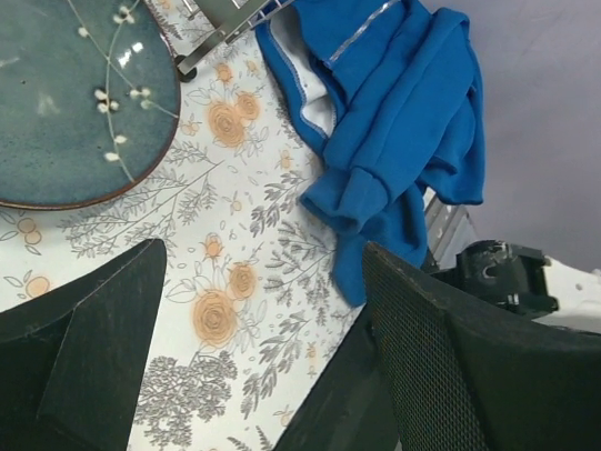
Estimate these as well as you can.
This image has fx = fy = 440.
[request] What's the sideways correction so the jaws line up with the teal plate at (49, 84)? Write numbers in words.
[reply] Fourteen centimetres left.
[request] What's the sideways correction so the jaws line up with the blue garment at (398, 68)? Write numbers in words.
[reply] Sixteen centimetres right.
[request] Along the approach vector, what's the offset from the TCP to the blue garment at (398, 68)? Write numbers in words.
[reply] Thirty-seven centimetres.
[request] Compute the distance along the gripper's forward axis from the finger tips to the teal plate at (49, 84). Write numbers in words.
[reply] Fifteen centimetres.
